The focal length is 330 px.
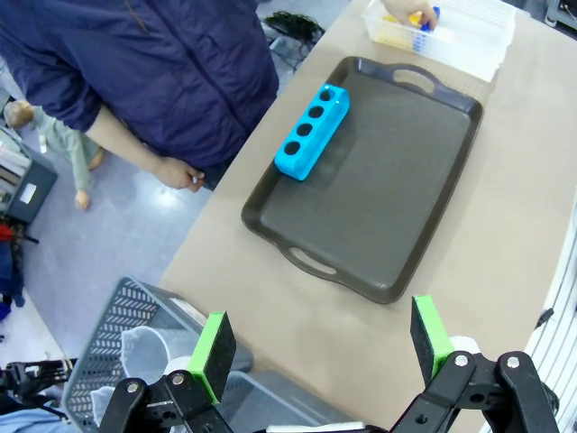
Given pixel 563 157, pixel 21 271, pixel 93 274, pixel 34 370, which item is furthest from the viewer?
pixel 21 271

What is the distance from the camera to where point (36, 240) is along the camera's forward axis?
2.028m

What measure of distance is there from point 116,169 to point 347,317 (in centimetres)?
201.6

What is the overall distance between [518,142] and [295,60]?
158.5cm

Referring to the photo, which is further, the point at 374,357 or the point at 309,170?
the point at 309,170

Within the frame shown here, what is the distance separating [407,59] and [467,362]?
0.644 metres

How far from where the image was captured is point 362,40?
24.41 inches

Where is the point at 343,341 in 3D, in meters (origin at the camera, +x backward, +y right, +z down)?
(-0.460, 0.079, 0.178)

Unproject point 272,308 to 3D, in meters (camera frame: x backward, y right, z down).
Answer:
(-0.504, -0.028, 0.136)

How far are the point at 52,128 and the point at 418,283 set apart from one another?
2.130m

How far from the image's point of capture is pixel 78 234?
75.17 inches

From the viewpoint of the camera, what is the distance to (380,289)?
1.526 feet

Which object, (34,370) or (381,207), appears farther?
(34,370)

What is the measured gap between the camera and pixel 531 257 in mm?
414

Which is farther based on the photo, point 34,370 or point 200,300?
point 34,370

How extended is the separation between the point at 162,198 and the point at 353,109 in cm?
147.5

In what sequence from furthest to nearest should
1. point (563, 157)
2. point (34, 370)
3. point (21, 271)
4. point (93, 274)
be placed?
1. point (21, 271)
2. point (93, 274)
3. point (34, 370)
4. point (563, 157)

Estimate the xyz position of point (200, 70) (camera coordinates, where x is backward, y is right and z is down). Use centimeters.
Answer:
(-55.9, -17.0, -28.5)

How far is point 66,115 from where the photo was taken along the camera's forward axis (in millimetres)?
493

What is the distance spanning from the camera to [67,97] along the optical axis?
0.458m

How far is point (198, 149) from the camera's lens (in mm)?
693

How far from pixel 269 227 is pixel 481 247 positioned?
0.345m

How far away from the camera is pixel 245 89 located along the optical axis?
2.109 ft
